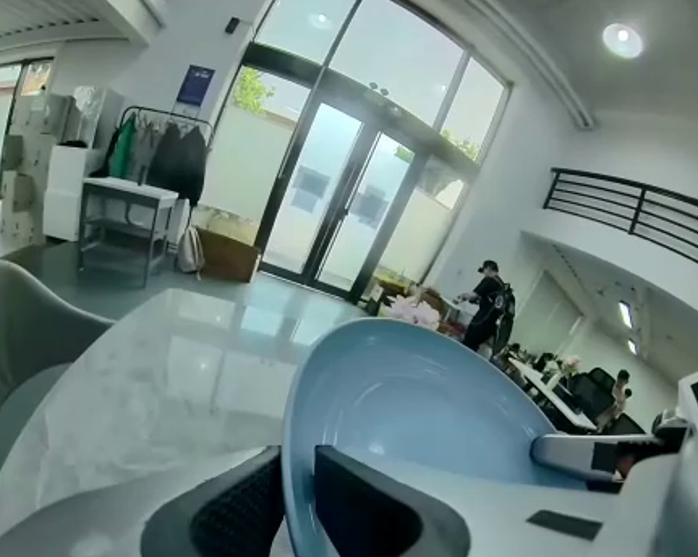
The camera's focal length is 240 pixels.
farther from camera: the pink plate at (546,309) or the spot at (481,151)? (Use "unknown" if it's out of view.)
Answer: unknown
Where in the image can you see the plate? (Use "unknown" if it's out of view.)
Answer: (425,400)
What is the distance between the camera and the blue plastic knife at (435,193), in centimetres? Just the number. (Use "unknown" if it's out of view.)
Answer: unknown
